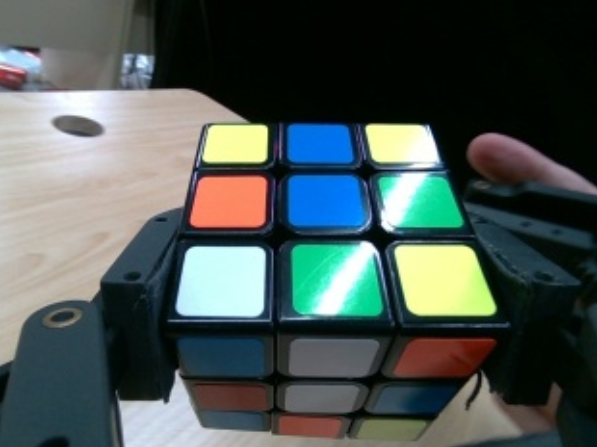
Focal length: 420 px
The multicoloured puzzle cube at [337, 324] measures 6 centimetres across.
From the lens, the multicoloured puzzle cube at [337, 324] is about 7 centimetres away.
